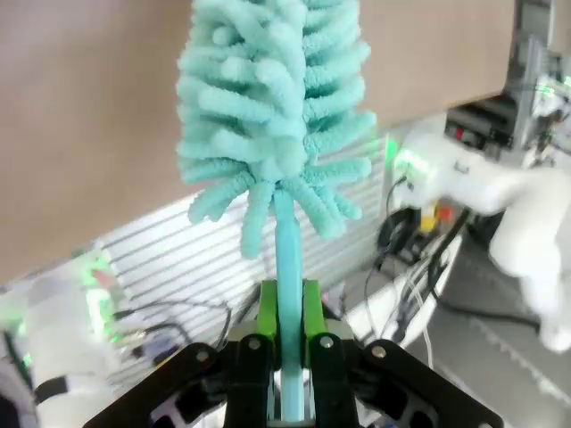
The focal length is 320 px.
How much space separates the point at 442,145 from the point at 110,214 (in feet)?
2.149

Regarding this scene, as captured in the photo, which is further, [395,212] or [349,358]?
[395,212]

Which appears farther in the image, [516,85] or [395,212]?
[516,85]

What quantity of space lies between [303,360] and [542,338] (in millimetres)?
835

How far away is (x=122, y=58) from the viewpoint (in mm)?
218

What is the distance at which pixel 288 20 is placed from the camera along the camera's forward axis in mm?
94

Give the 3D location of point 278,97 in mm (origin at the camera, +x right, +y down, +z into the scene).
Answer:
(-3, -39, 99)

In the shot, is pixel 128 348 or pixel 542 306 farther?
pixel 542 306

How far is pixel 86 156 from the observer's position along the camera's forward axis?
24.1cm

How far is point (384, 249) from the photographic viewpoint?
0.909 m

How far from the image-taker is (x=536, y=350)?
2277 millimetres

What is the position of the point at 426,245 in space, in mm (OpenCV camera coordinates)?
(411, 78, 895)

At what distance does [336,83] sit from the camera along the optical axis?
0.112 meters

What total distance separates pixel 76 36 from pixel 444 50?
502 millimetres

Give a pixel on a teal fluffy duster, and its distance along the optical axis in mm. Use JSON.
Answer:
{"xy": [268, 115], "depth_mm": 102}

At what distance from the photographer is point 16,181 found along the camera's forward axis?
20.9cm

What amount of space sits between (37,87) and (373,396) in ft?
0.969

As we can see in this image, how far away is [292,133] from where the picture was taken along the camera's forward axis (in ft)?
0.345
